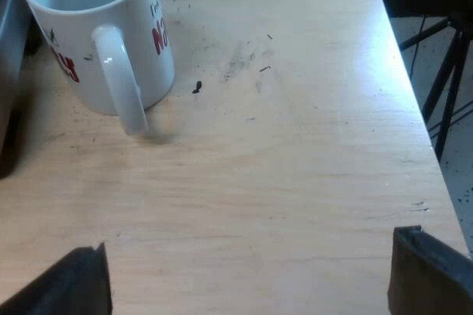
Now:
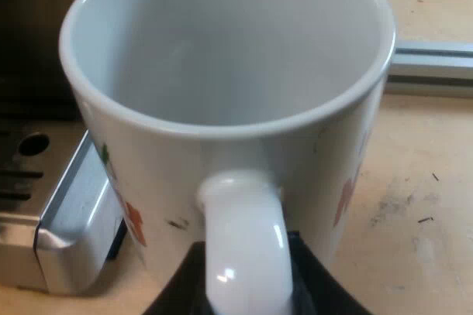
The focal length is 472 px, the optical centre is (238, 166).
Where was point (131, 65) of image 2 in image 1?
out of view
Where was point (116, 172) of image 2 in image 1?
moved
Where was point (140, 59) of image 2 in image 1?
out of view
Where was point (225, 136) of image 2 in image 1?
moved
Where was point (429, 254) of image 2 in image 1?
[270, 92]
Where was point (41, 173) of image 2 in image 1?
out of view
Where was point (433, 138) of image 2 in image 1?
[265, 8]
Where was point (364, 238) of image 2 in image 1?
[221, 91]
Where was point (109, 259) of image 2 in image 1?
[8, 148]
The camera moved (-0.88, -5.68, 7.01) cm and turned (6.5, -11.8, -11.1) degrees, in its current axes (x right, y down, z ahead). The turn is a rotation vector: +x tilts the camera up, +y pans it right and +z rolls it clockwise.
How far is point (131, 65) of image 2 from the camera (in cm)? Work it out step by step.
In image 1: out of view, so can't triangulate
Depth ≈ 15.6 cm
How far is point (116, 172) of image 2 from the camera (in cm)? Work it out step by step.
In image 1: it moved, so can't triangulate
Depth ≈ 12.7 cm
